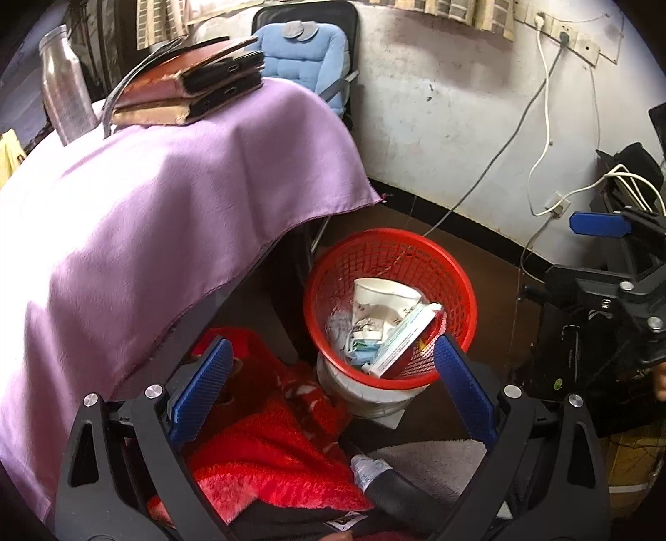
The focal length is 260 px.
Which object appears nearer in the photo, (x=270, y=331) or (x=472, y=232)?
(x=270, y=331)

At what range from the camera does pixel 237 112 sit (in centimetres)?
13.8

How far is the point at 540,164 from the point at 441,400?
901 mm

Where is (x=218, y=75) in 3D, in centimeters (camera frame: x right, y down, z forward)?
(-7.2, -11.9, 11.5)

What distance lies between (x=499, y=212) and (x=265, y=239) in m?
1.06

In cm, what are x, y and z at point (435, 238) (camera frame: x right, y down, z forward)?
(46.6, -13.3, 110.8)

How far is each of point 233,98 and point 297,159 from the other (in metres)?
0.07

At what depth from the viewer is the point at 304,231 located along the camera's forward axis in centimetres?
33.3

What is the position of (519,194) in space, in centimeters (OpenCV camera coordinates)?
(73.4, -28.5, 79.0)

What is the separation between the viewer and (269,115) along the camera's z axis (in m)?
0.15

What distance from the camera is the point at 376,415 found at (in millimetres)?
568

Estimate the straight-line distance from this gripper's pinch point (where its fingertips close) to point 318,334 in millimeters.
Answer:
144

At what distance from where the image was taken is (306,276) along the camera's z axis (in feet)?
1.25

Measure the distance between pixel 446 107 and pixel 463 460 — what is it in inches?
37.94

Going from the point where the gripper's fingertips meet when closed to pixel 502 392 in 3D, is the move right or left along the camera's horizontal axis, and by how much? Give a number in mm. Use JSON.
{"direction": "right", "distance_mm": 54}

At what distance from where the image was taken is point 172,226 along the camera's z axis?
0.375 feet

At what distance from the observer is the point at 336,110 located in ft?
2.25

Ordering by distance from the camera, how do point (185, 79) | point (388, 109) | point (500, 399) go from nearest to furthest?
1. point (500, 399)
2. point (185, 79)
3. point (388, 109)

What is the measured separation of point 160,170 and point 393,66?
2.998 ft

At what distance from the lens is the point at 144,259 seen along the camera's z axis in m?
0.10

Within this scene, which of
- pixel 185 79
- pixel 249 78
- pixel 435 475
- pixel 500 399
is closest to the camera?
pixel 500 399

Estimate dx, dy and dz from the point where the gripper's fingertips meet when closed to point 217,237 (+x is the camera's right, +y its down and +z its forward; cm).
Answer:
(-6.9, -5.2, 1.1)

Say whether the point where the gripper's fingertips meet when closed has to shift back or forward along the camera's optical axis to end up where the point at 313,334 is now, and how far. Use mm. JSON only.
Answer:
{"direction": "forward", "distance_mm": 138}

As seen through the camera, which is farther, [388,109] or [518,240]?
[518,240]

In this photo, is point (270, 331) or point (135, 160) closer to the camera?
point (135, 160)

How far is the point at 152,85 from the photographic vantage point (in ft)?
0.34

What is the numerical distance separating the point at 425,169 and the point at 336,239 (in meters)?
0.48
